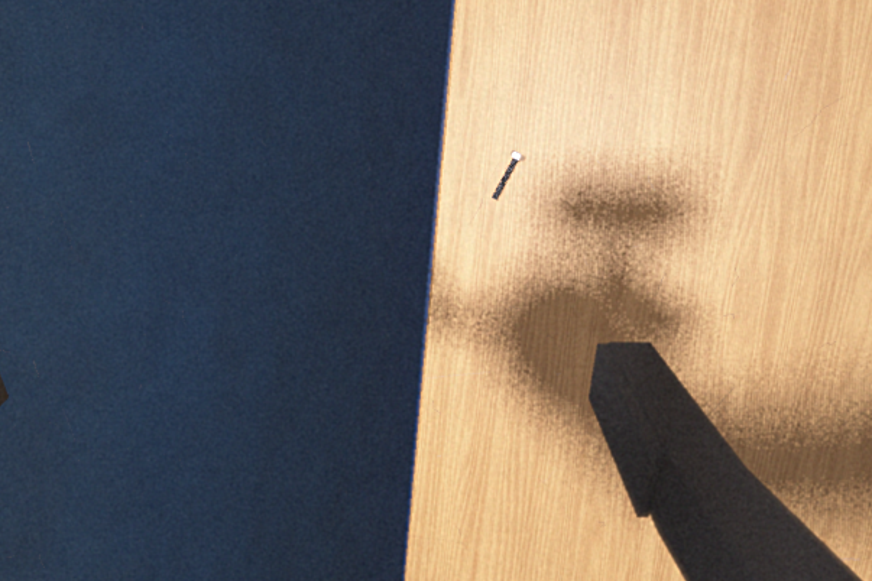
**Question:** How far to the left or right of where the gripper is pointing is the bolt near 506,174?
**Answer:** Right 7.6 centimetres

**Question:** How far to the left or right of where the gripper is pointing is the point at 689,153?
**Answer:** Right 17.7 centimetres

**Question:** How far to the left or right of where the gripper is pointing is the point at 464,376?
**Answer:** Right 5.2 centimetres

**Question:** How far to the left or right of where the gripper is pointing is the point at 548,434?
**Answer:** Right 10.6 centimetres

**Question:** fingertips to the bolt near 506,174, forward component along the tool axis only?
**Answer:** 25.2 centimetres

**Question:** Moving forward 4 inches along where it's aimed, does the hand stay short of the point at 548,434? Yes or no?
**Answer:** Yes

